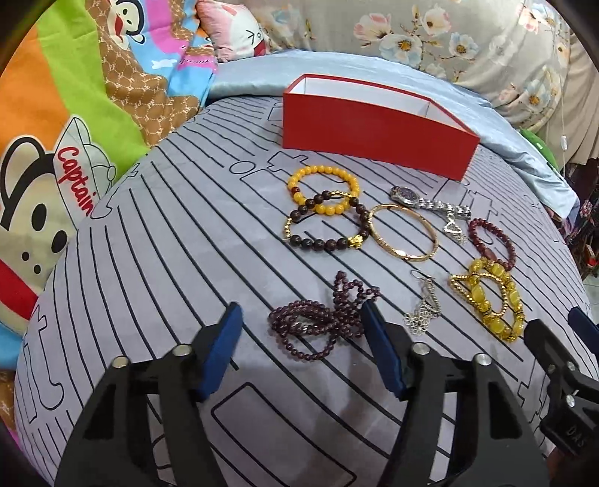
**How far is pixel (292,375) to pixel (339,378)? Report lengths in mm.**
24 millimetres.

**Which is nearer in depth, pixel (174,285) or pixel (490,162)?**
Pixel (174,285).

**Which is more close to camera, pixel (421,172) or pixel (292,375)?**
Pixel (292,375).

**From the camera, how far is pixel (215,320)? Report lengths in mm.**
119 millimetres.

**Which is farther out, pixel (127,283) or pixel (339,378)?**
Pixel (127,283).

